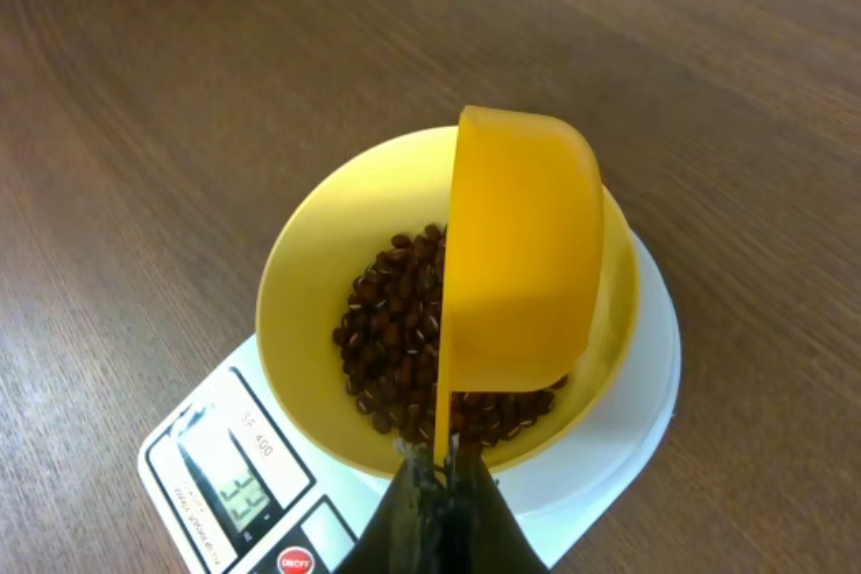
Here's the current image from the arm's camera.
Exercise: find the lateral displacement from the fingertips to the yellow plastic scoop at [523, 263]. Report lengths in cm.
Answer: Right: 1.5 centimetres.
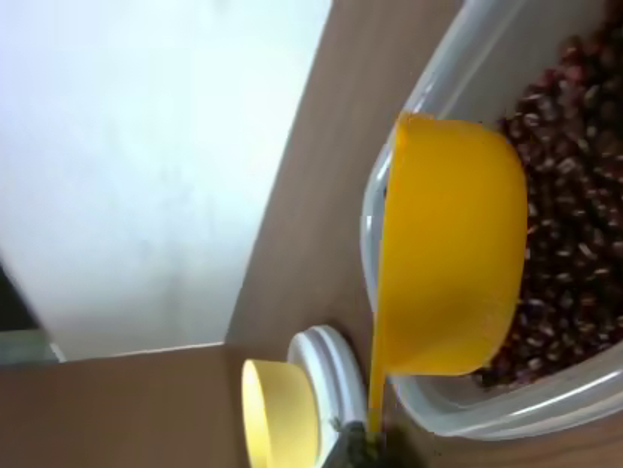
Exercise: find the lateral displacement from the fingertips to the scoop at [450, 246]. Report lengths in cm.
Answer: Right: 1.5 centimetres.
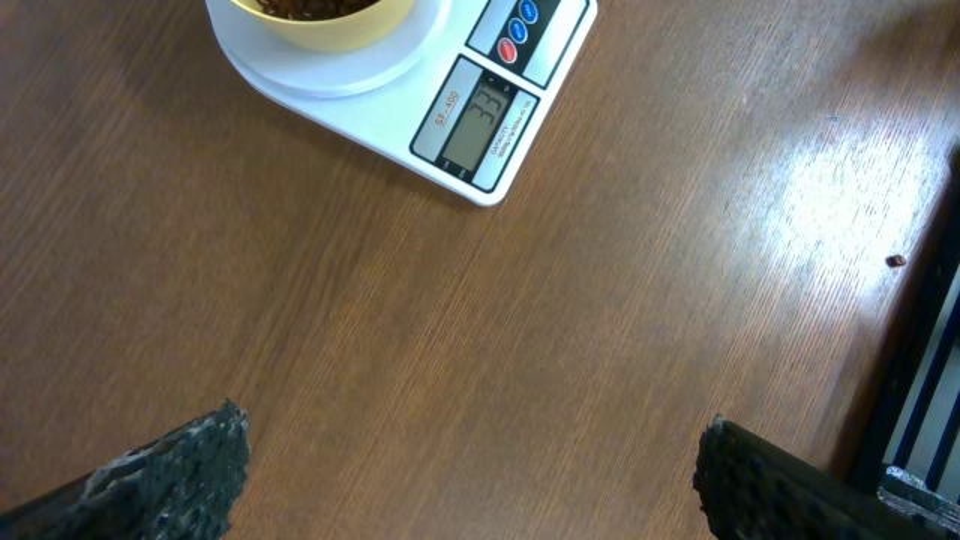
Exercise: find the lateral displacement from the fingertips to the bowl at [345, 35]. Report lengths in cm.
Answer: Left: 6.7 centimetres.
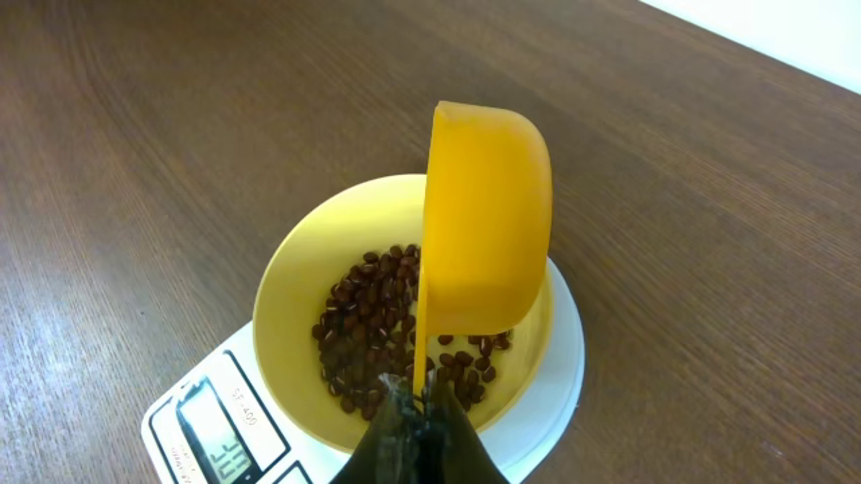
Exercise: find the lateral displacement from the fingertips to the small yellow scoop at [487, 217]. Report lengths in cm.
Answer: Right: 1.5 centimetres.
